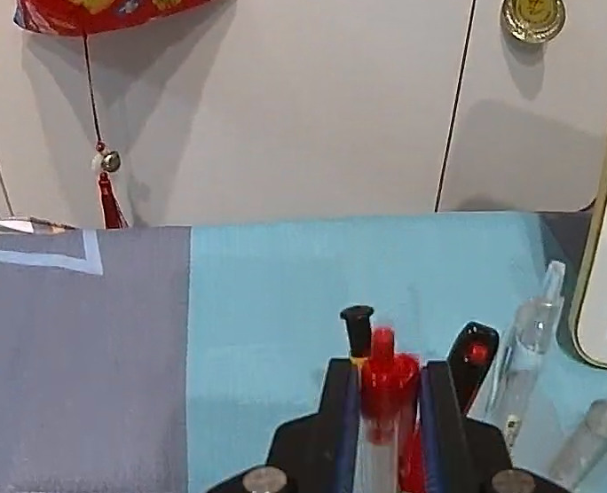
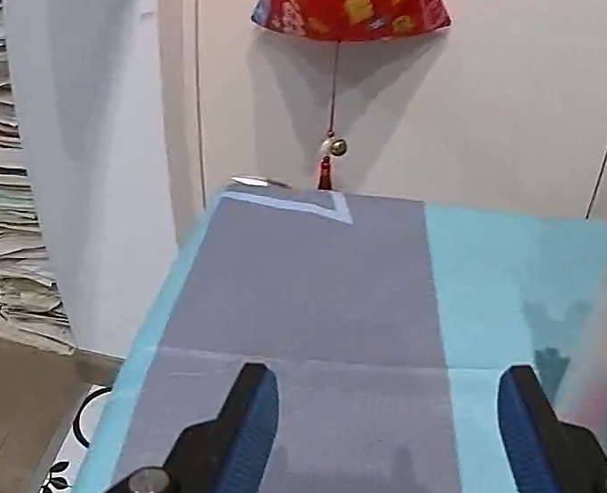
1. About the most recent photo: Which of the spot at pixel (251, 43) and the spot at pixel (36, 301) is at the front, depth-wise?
the spot at pixel (251, 43)
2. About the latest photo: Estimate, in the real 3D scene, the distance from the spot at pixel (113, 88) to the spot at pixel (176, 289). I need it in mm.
358 millimeters
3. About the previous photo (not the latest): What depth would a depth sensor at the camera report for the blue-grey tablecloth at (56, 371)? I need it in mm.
270 millimeters
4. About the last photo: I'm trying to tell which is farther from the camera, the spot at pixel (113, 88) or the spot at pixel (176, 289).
the spot at pixel (113, 88)
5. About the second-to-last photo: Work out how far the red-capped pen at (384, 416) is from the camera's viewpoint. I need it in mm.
116 millimeters
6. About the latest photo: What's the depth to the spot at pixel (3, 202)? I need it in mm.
851 millimeters
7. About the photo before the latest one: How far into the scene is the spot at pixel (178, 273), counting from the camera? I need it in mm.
331 millimeters
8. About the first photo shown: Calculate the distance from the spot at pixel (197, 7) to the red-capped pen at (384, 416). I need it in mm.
452 millimeters
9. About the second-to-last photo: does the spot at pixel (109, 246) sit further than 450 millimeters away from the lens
no
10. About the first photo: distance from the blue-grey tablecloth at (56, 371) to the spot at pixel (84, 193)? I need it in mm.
363 millimeters
